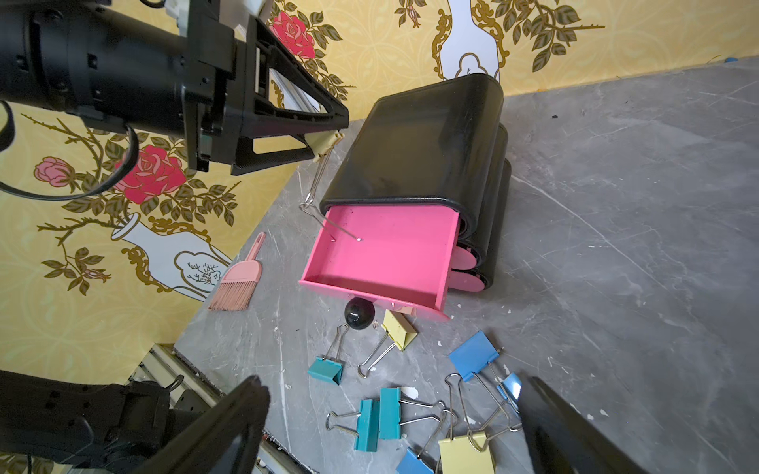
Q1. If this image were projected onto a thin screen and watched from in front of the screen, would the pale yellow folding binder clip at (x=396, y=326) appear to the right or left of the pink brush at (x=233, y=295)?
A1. right

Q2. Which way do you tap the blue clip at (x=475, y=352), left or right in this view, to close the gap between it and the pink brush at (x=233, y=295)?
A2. left

